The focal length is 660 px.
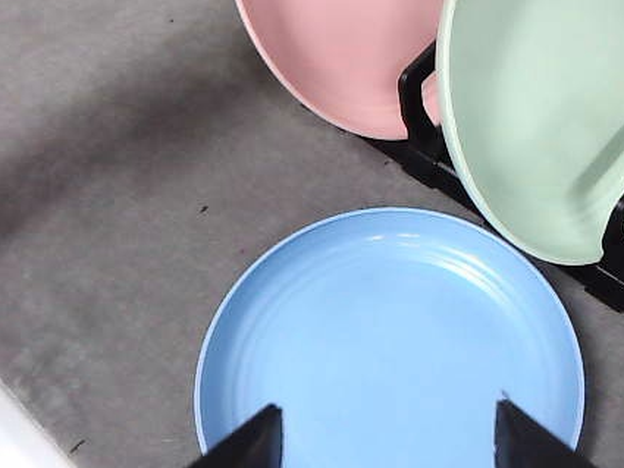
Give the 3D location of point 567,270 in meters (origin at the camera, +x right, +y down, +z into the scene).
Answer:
(0.148, 0.021, 0.372)

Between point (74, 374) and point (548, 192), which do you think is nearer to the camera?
point (548, 192)

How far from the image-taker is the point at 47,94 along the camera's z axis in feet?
1.698

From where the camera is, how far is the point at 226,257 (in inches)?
16.55

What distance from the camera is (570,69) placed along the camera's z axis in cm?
36.4

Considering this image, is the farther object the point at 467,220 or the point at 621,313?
the point at 467,220

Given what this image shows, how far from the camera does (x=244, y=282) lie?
1.239 feet

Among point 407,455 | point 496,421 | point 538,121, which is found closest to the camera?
point 496,421

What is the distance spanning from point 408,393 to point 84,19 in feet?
1.309

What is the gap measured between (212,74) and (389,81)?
15.2 cm

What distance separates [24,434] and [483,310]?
0.864ft

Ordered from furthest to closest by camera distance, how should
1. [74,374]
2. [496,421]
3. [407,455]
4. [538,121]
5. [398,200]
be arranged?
[398,200] → [74,374] → [538,121] → [407,455] → [496,421]

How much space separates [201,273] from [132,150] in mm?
116

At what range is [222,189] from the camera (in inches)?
17.65

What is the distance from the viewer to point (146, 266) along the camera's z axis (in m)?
0.426

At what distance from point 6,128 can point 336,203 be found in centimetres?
25.1

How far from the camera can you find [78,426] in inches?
14.86

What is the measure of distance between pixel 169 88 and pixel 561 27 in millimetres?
280

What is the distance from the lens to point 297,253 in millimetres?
391

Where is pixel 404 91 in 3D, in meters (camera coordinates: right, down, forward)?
(0.053, -0.082, 0.383)

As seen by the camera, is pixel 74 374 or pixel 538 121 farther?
pixel 74 374

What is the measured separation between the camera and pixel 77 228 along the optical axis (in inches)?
17.72

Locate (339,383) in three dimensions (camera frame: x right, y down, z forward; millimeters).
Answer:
(15, 82, 360)
